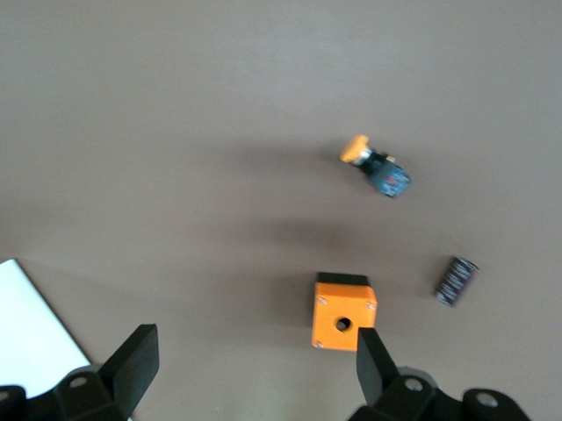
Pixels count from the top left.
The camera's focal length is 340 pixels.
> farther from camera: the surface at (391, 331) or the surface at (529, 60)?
surface at (391, 331)
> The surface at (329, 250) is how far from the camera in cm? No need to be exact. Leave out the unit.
47
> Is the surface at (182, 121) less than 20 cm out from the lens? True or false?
false
